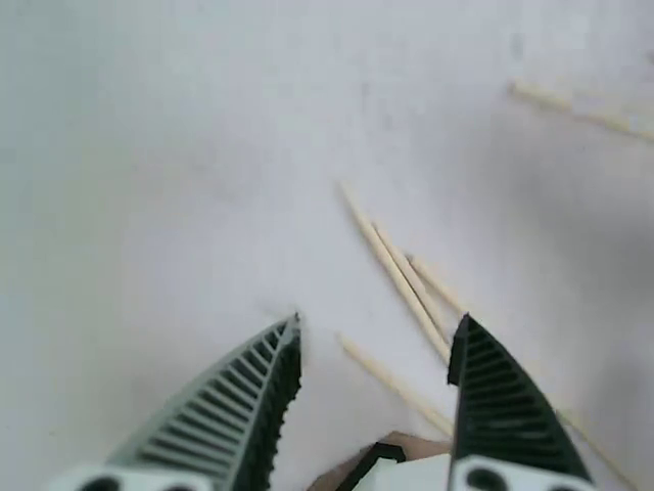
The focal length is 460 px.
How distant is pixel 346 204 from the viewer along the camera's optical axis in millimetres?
221

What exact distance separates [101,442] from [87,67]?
19.7cm

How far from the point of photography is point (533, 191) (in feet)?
0.693

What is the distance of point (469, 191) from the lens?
215 millimetres

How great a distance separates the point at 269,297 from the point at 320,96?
10.0 centimetres

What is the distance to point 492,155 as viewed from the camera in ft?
0.696

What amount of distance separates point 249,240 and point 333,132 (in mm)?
66

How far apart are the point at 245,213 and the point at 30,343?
0.451 ft

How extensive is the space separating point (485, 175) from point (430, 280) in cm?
5.5

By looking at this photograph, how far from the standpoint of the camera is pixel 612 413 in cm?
22.9

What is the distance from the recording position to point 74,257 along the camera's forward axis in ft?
0.785

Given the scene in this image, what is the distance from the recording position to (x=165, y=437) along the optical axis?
0.290ft

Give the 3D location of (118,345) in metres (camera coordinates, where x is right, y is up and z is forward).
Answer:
(-0.104, -0.055, 0.243)

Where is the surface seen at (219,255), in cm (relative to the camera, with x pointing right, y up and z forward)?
(-4.9, -0.8, 23.1)

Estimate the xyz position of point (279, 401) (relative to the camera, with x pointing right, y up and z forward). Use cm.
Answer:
(-0.9, -3.8, 11.1)

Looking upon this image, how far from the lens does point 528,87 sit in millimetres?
208

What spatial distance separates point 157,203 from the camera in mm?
229

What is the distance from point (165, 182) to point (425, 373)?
161 mm
